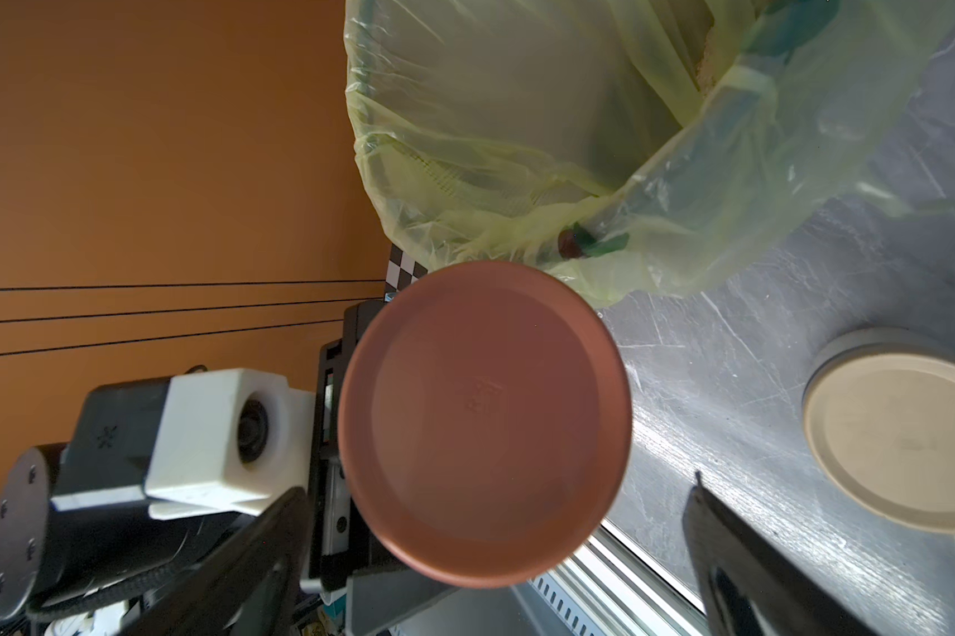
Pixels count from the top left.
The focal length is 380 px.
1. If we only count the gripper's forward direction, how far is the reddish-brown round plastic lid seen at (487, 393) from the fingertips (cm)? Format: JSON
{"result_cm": 1.1}
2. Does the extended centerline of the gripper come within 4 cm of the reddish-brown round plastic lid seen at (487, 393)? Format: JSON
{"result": true}
